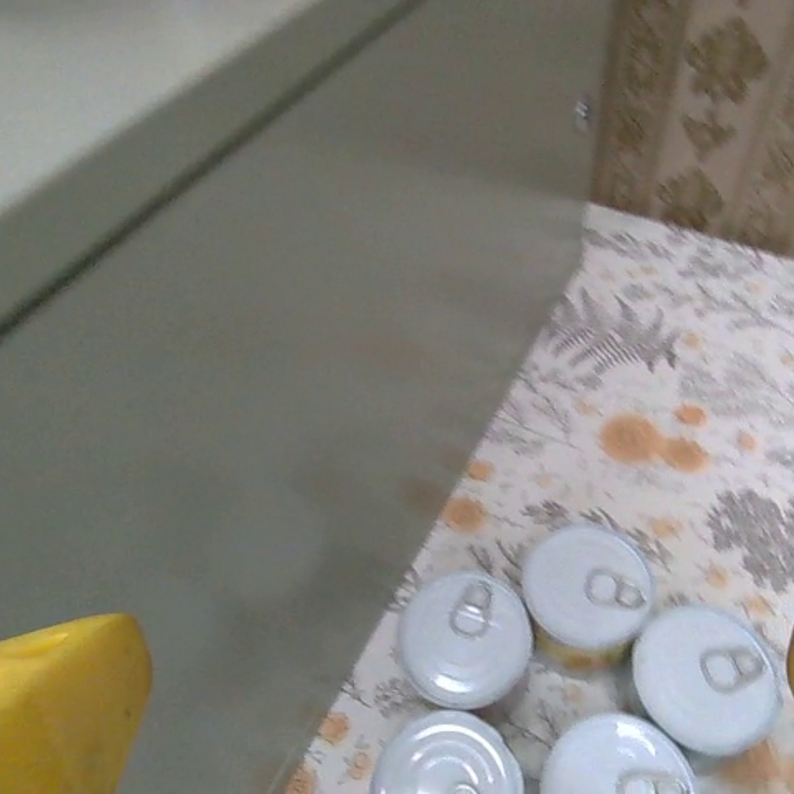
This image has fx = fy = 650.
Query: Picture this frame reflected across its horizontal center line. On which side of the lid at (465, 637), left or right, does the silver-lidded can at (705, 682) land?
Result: Right
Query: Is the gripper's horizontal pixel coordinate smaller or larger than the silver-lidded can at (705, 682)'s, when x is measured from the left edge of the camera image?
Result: Smaller
